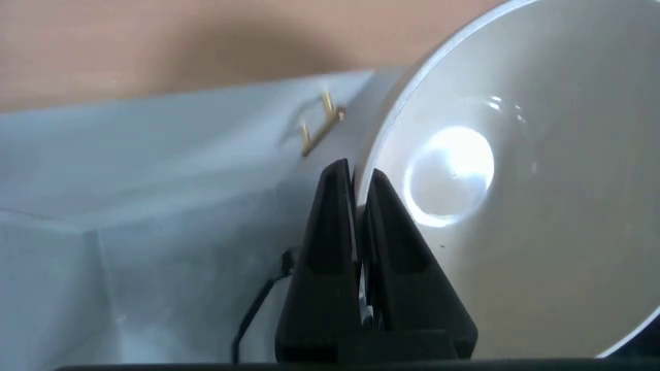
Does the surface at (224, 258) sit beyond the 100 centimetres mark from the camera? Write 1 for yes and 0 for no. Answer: 0
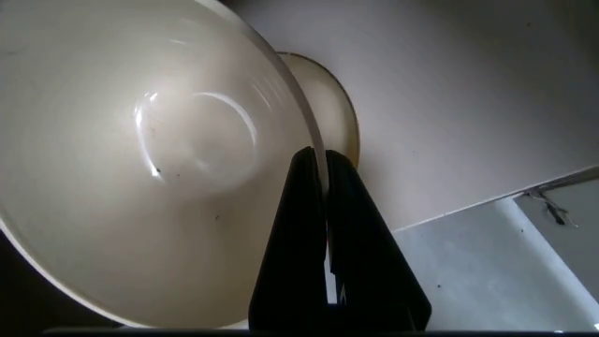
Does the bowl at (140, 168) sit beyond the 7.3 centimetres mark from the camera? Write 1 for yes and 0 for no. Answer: 1
